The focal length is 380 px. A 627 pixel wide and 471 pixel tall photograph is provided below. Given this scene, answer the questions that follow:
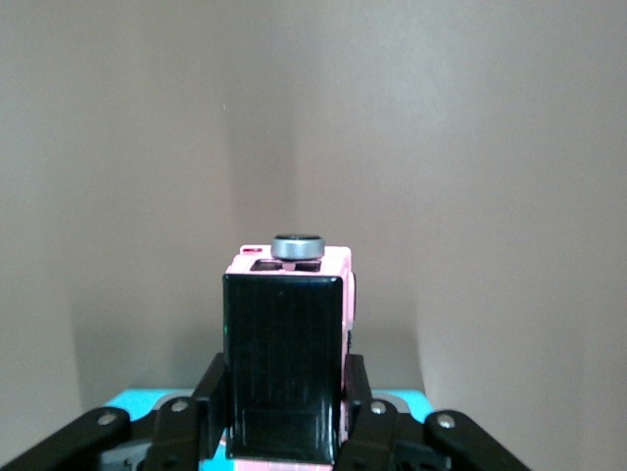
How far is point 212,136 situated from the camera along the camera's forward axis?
1.121 feet

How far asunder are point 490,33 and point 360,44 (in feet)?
0.363

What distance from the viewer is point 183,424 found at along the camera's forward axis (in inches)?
4.24

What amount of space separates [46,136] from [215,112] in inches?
6.38

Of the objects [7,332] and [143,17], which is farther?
[7,332]

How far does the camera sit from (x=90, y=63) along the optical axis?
340mm

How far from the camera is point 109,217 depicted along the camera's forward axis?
0.355m

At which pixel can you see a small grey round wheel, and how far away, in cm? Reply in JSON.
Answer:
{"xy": [298, 246], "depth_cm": 14.2}

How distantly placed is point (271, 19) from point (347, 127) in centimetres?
11.4

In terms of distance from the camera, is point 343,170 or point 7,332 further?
point 7,332

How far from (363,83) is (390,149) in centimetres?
6.1

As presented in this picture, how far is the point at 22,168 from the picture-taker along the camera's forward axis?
1.163 ft

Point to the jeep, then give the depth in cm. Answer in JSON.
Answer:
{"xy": [283, 362], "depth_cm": 13.0}

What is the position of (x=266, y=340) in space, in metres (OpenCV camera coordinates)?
(-0.017, 0.036, 0.130)

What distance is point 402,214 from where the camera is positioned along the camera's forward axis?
340 millimetres

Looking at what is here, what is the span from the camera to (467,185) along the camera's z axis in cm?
33.4

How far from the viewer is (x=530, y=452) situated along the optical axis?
357mm

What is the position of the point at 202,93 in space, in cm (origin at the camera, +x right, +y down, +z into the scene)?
(-10.2, -12.8, 33.8)

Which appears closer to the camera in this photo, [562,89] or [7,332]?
[562,89]
